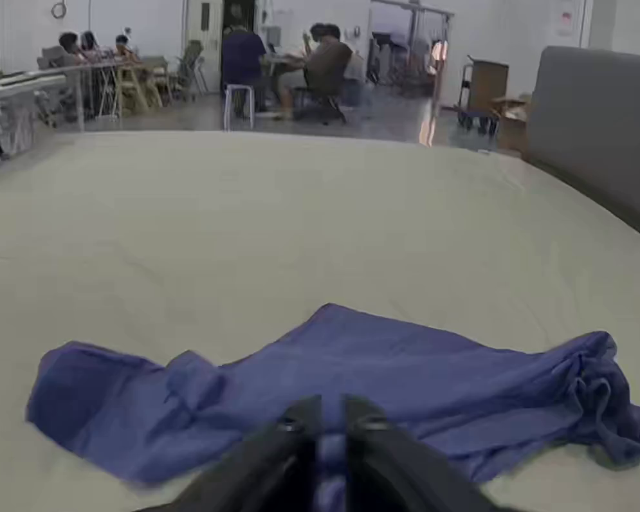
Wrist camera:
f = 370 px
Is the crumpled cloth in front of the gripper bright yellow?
No, the cloth is blue-purple.
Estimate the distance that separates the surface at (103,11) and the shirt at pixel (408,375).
7.81 m.
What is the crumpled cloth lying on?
A pale, cream-coloured surface
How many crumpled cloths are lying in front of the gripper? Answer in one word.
One
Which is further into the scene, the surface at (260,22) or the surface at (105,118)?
The surface at (260,22).
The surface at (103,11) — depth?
5.05 m.
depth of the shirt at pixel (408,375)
0.34 m.
